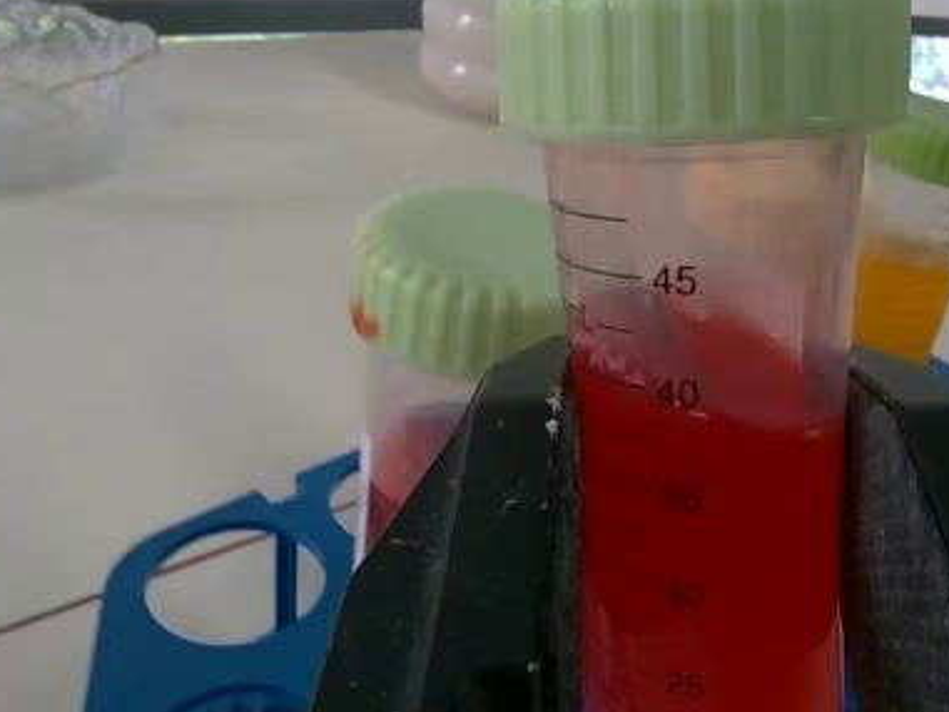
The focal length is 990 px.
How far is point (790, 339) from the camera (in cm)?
7.9
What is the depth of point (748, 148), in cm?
7.3
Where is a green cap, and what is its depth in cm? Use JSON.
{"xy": [708, 51], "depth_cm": 6.9}
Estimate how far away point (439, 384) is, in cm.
12.0
